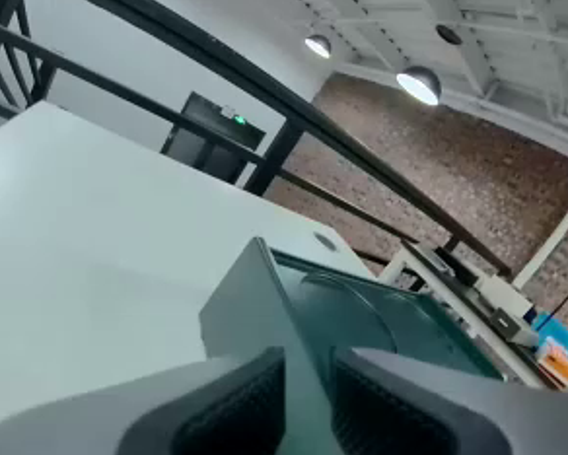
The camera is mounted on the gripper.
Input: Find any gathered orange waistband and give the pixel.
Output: No gathered orange waistband in this image.
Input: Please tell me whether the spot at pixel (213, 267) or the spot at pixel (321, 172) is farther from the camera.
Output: The spot at pixel (321, 172).
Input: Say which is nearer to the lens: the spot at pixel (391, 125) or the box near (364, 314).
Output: The box near (364, 314).
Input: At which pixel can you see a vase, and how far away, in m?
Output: Not in frame.
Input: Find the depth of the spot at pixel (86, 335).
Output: 0.16 m.
